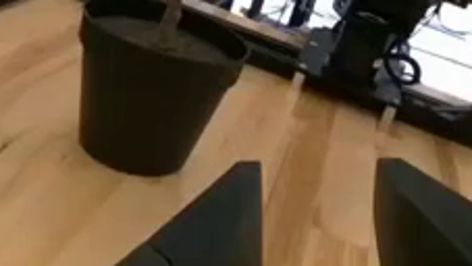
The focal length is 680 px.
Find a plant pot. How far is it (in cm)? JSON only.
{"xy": [150, 90], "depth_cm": 43.9}
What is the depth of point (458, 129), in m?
0.771
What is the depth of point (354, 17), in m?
0.739
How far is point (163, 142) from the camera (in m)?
0.465
